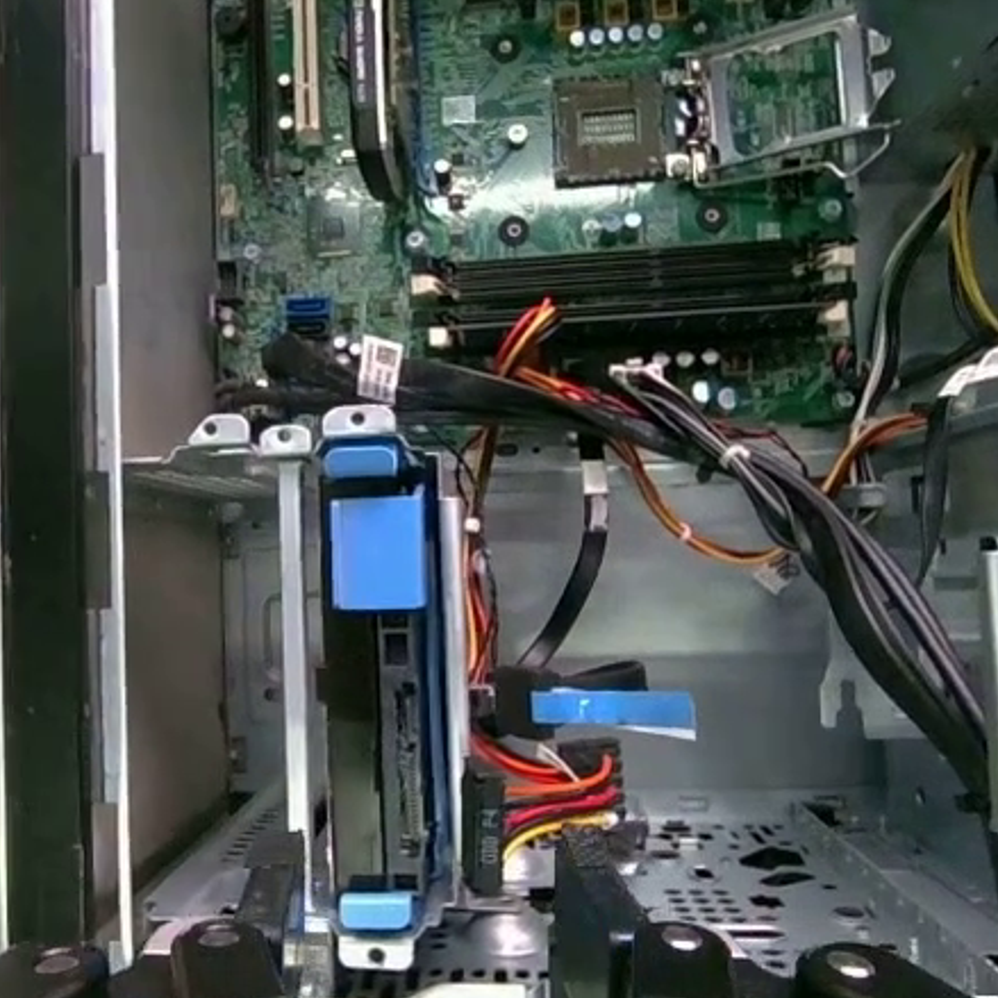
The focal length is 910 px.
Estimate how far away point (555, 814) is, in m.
0.195
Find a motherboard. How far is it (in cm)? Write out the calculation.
Position in the image: (458, 142)
Endpoints: (217, 190), (849, 190)
Size in the image = 849 - 217 = 632 px
True size ≈ 24.4 cm
Distance = focal length × true size / size in the image = 910 × 24.4 / 632 = 35.1 cm
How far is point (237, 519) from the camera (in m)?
0.371
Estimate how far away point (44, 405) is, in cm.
20.6
